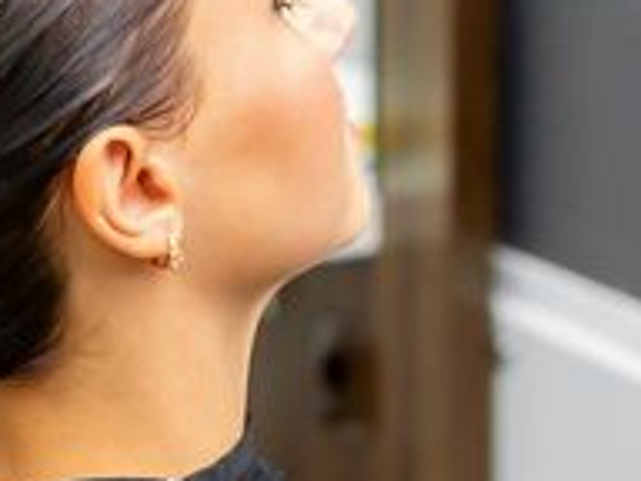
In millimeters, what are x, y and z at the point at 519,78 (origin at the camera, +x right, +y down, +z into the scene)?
(180, -148, 2710)

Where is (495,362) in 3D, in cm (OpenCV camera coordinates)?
(16, 11, 279)

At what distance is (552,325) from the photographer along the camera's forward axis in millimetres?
2719

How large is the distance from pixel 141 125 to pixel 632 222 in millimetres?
1249

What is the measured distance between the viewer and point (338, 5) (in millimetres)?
1552

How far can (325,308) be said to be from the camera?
283 cm

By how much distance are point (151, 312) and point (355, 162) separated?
0.46ft

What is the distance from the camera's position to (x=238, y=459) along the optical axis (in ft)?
5.09

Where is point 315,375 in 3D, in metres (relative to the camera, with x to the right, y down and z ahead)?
(-0.01, 0.13, 2.86)

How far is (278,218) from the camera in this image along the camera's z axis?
1500 millimetres

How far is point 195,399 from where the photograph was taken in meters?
1.52

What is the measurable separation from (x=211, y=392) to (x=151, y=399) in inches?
1.5

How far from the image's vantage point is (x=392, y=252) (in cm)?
277

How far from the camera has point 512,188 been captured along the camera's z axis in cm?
276

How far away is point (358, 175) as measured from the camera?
5.09 feet

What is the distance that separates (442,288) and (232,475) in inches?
47.8
